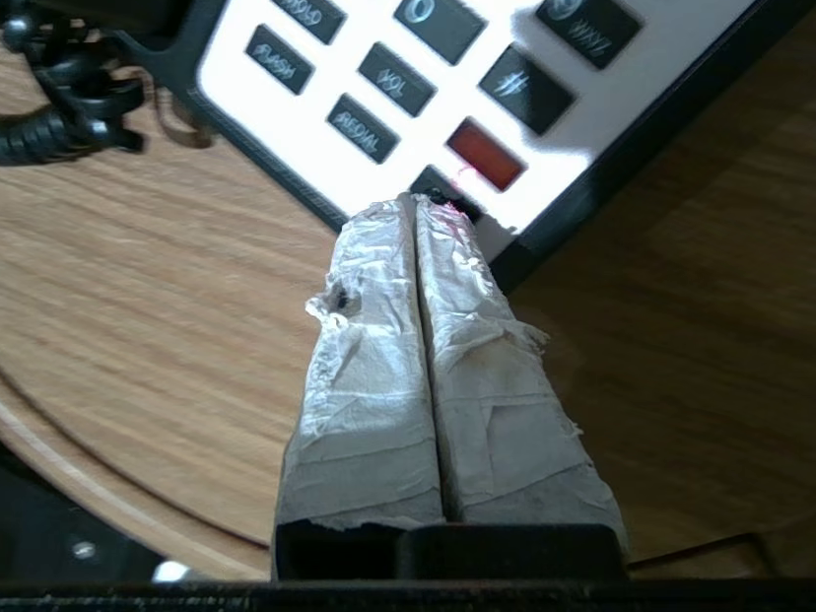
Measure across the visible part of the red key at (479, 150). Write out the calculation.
Real size ≈ 1.4 cm
Edges: (456, 130), (514, 180)
Size in the image = √((514 - 456)² + (180 - 130)²) = 77 px
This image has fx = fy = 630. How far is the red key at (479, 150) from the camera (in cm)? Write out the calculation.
Distance = focal length × real size / size in the image = 630 × 1.4 / 77 = 11.5 cm
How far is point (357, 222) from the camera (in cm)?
11.1
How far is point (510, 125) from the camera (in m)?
0.111
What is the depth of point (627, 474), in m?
0.153
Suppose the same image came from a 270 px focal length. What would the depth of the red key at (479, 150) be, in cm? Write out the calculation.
Distance = focal length × real size / size in the image = 270 × 1.4 / 77 = 4.9 cm
